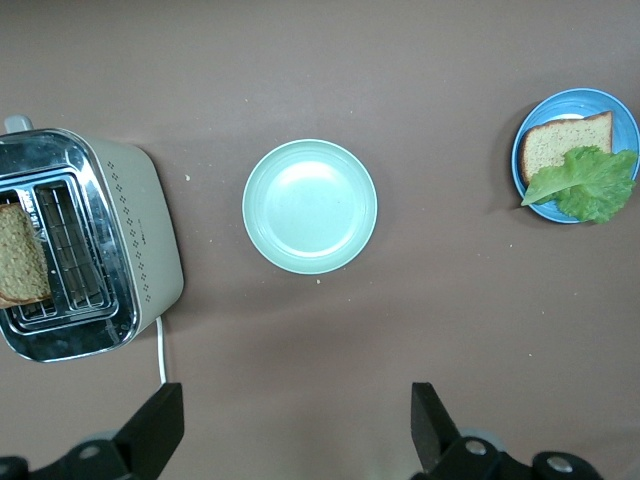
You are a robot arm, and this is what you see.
Operator: When laying out callouts, which side of the toaster, right or left, is nearer the gripper?
(A) right
(B) left
Robot: (A)
Operator: Counting pixel columns from the left edge, does the toaster come after the middle column?
(A) no
(B) yes
Robot: (A)
